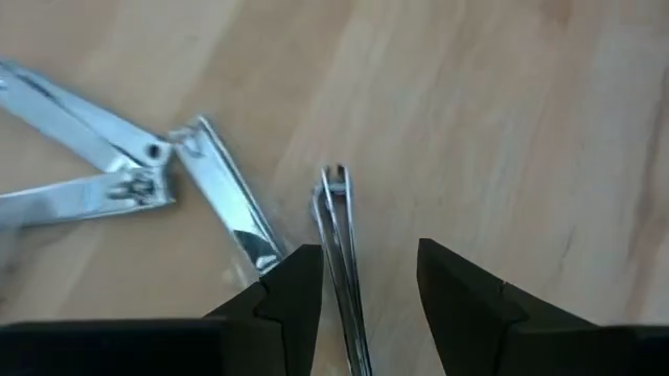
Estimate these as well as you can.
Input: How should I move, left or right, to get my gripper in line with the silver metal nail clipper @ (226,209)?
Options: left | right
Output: left
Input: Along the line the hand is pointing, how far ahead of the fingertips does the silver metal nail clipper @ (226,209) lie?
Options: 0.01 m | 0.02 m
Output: 0.02 m
